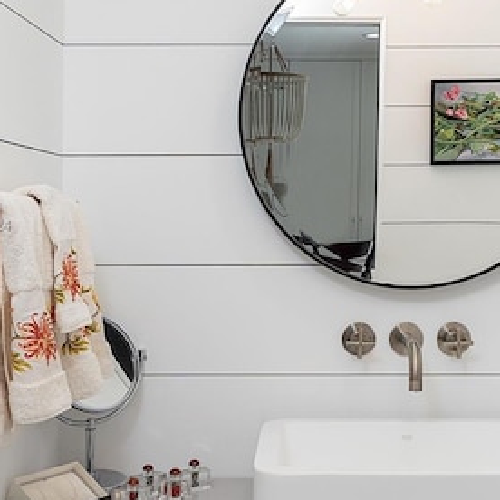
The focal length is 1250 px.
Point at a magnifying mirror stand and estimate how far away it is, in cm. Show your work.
Location: (109, 410)
Edges: (93, 479), (125, 334)
Apparent size = √((125 − 93)² + (479 − 334)²) = 148 px
Actual size ≈ 28.6 cm
Depth = focal length × actual size / apparent size = 1250 × 28.6 / 148 = 241.6 cm
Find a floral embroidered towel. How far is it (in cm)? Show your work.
Location: (29, 312)
Edges: (17, 194), (40, 421)
Apparent size = √((40 − 17)² + (421 − 194)²) = 228 px
Actual size ≈ 35.2 cm
Depth = focal length × actual size / apparent size = 1250 × 35.2 / 228 = 193.0 cm
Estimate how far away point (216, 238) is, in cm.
244.5
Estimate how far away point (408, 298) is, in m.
2.45
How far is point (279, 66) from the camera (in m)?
2.42
